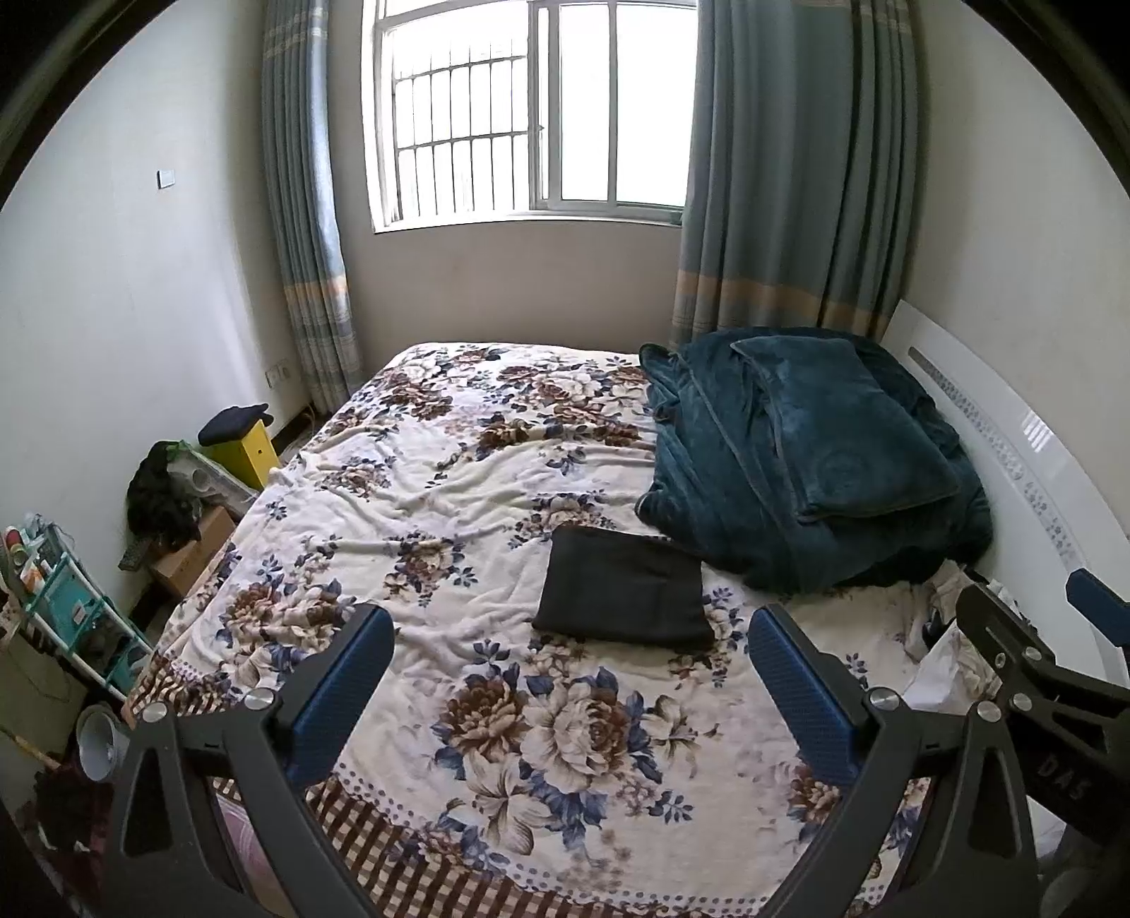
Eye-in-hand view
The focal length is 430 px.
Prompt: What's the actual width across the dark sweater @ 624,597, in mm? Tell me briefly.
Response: The width across the dark sweater @ 624,597 works out to 304 mm.

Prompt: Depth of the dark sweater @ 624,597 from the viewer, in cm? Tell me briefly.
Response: The dark sweater @ 624,597 is at a depth of 78.1 cm.

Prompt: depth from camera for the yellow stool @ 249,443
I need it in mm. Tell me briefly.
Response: From where the picture was taken, the yellow stool @ 249,443 is about 1399 mm away.

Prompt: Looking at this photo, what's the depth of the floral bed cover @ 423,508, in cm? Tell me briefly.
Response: The floral bed cover @ 423,508 is at a depth of 95.6 cm.

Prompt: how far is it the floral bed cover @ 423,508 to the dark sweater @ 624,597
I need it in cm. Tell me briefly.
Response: The floral bed cover @ 423,508 and the dark sweater @ 624,597 sit about 49.8 cm from each other.

